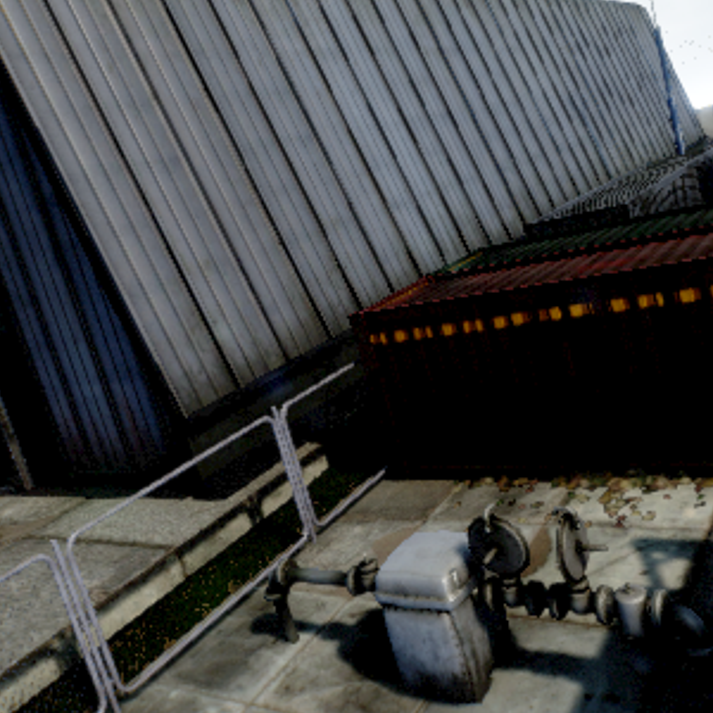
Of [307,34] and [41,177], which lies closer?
[41,177]

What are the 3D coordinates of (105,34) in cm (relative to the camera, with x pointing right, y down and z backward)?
(-484, -626, -1457)

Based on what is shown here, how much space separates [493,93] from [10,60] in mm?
18303

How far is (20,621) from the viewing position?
431 inches

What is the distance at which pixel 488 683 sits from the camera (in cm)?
755

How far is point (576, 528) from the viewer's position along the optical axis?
662cm

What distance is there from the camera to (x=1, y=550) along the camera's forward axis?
1409 centimetres

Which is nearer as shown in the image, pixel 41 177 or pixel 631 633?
pixel 631 633

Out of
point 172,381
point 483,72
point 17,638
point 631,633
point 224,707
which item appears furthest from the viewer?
point 483,72

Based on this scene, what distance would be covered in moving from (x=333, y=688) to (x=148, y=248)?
8.51 m

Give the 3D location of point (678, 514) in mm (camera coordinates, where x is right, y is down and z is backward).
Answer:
(4070, 1971, -9587)

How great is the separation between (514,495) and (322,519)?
3.21 meters

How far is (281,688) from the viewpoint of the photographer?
28.1 ft

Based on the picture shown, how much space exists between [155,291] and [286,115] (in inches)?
257

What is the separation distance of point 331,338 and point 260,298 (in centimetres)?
193

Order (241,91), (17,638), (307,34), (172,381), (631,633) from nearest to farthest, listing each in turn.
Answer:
(631,633), (17,638), (172,381), (241,91), (307,34)

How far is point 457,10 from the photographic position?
2697 cm

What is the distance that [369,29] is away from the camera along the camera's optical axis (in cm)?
2195

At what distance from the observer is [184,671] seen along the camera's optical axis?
31.0 ft

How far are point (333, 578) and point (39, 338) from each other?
31.7 ft

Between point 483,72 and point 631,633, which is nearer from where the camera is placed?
point 631,633

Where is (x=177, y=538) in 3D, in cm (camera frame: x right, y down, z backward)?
(-281, 283, -1224)

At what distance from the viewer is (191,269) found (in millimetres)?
14334
